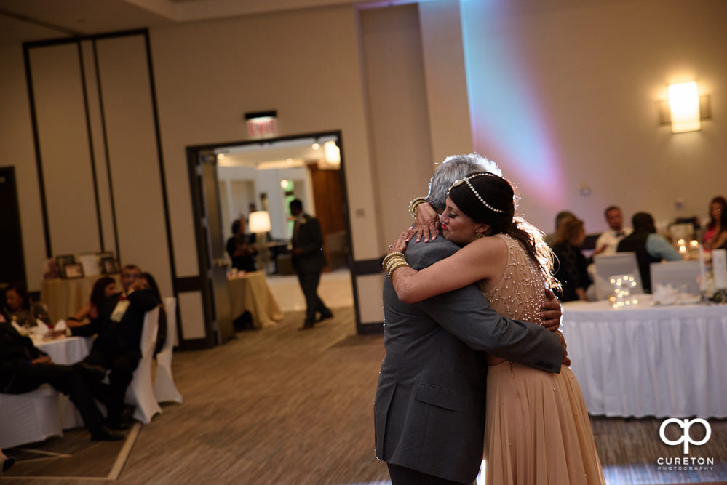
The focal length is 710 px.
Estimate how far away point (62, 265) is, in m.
8.50
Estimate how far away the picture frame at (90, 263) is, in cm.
850.0
